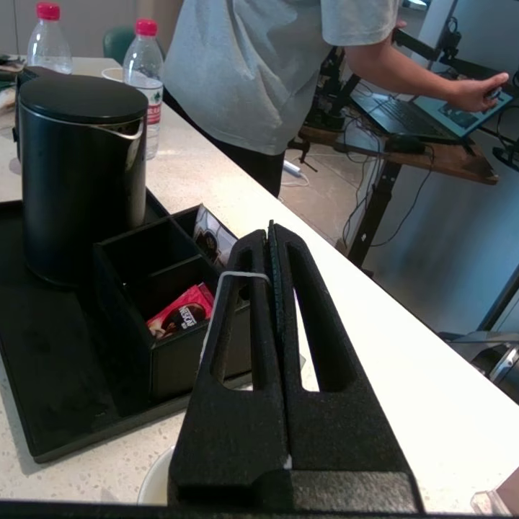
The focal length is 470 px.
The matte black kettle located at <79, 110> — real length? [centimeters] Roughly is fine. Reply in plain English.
The true length of the matte black kettle located at <79, 110>, not its pixel size, is 21cm.
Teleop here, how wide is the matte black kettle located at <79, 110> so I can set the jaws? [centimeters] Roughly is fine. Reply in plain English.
The matte black kettle located at <79, 110> has a width of 12cm.
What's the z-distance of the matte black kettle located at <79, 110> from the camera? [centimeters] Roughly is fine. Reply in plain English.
The distance from the camera to the matte black kettle located at <79, 110> is 41cm.
